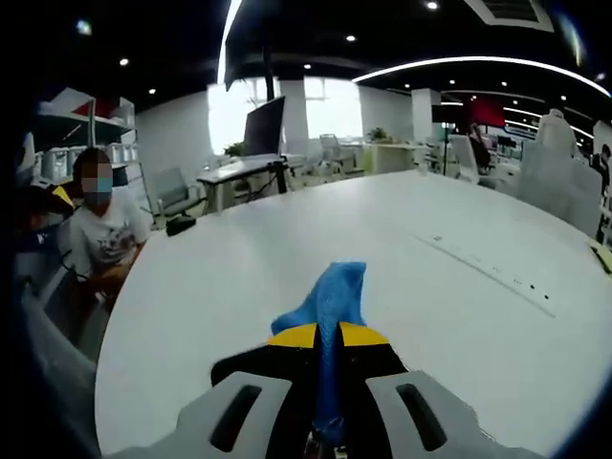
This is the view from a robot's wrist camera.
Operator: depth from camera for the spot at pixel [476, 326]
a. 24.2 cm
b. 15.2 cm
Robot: b
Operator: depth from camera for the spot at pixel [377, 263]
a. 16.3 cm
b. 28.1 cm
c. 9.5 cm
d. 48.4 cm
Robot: b
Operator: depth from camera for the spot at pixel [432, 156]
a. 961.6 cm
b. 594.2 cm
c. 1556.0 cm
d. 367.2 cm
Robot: d
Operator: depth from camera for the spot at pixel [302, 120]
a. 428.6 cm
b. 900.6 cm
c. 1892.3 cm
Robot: a
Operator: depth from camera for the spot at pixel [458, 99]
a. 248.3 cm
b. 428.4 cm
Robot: b
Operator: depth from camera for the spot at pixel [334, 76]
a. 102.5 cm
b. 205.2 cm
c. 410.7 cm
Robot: c
